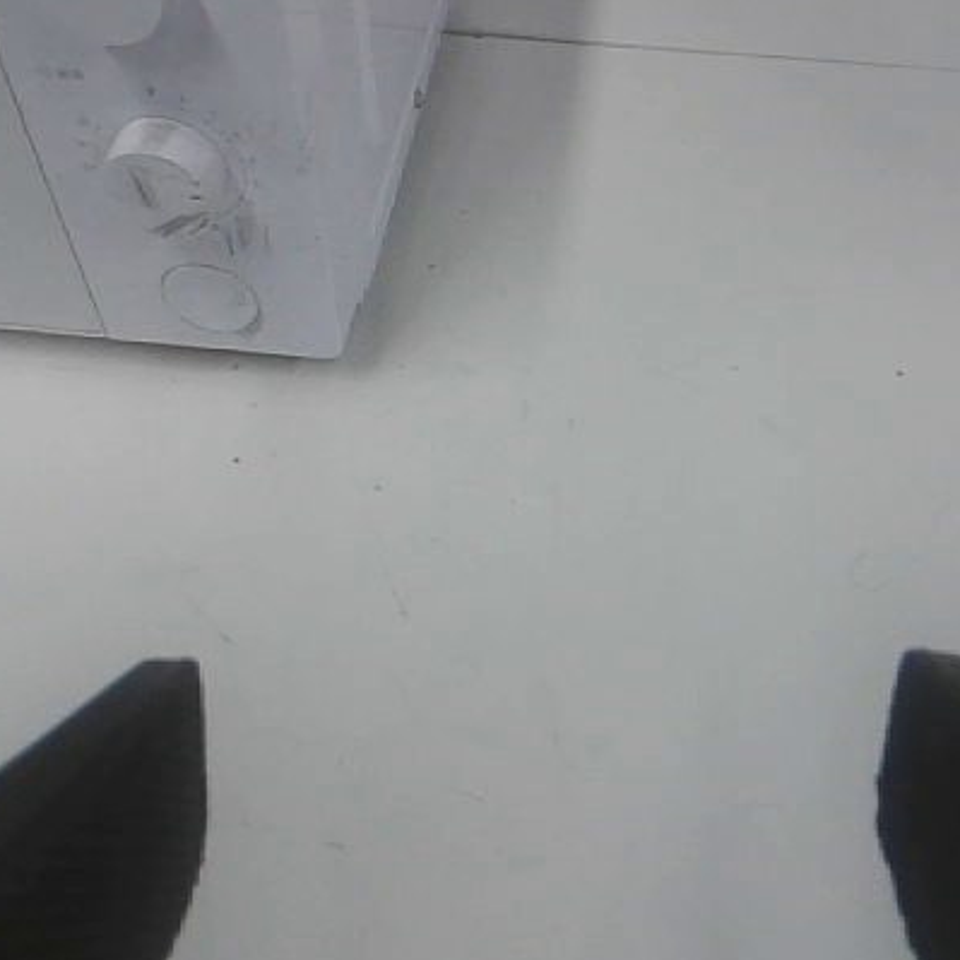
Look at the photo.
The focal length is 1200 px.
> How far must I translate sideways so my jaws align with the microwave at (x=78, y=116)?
It comes to 0.143m left.
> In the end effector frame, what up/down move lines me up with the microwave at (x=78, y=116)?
Just 0.028m up.
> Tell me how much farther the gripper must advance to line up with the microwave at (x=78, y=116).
Around 0.298m to go.
